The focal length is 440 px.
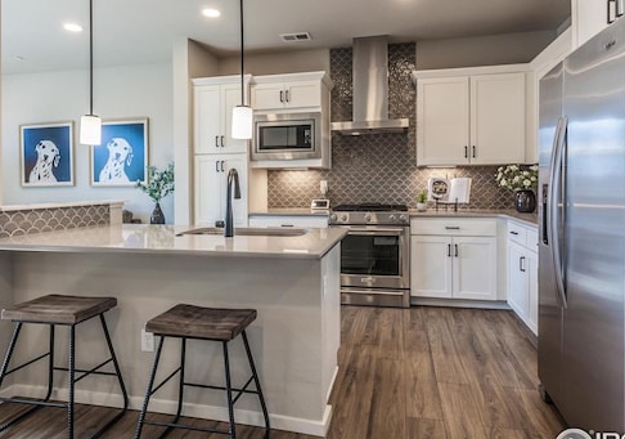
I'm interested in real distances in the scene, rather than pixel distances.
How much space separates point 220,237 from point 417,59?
11.4 feet

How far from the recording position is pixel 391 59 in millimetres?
4901

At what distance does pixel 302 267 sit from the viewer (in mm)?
2043

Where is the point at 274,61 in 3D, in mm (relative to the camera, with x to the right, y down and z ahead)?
(-451, -1861, 5169)

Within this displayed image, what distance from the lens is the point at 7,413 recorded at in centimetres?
221

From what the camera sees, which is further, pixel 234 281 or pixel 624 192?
pixel 234 281

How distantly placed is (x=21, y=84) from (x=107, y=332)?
5.34 meters

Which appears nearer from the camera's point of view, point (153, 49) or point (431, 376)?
point (431, 376)

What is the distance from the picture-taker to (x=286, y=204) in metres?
5.23

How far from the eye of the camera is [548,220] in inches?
83.7

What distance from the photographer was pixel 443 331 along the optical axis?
3.60m

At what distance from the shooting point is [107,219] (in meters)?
3.08

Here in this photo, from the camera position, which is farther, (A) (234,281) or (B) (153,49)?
(B) (153,49)

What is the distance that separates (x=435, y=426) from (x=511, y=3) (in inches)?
140

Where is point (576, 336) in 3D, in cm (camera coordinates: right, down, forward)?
(113, 50, 192)

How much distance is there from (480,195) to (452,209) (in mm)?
357

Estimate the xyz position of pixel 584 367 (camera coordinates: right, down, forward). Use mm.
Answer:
(1122, 611, 1858)

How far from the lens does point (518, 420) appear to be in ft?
7.14

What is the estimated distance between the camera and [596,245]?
1713mm

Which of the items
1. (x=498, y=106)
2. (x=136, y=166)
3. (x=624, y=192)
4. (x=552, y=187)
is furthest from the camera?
(x=136, y=166)

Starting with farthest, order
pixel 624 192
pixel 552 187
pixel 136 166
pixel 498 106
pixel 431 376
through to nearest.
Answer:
pixel 136 166 > pixel 498 106 > pixel 431 376 > pixel 552 187 > pixel 624 192

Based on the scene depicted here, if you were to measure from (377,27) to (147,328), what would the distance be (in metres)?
3.75

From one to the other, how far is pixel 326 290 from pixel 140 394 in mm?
1103
